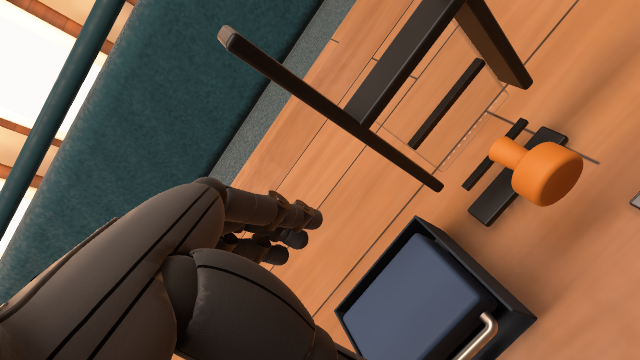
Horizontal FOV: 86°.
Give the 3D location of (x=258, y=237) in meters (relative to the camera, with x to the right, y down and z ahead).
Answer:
(-0.032, 0.030, 0.181)

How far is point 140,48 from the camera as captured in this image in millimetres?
1334

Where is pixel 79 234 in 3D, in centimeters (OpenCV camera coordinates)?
(-112.9, 25.6, 161.5)

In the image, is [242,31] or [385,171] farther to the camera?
[242,31]

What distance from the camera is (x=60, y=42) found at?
1.671m

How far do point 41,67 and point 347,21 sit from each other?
1.709 meters

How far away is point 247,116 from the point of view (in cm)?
169.2

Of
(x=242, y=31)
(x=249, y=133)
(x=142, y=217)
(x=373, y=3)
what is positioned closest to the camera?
(x=142, y=217)

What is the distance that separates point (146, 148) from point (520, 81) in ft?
5.148

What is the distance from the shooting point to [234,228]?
154mm

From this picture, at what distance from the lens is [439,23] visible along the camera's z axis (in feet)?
0.713

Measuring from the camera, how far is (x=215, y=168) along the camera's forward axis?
1.697 meters

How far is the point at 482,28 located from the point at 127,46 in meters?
1.443

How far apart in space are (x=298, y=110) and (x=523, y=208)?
521 millimetres

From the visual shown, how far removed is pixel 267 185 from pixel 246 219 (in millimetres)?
617

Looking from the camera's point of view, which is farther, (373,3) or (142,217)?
(373,3)

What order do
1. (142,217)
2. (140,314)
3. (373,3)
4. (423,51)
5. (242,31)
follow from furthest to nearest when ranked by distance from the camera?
(242,31), (373,3), (423,51), (142,217), (140,314)

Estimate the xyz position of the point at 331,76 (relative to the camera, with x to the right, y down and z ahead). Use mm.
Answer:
(24, -217, 723)

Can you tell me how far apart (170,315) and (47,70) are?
217.2 centimetres

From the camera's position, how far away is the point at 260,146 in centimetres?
83.8

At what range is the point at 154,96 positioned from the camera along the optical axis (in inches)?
56.64

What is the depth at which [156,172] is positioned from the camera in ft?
5.281

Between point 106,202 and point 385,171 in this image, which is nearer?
point 385,171
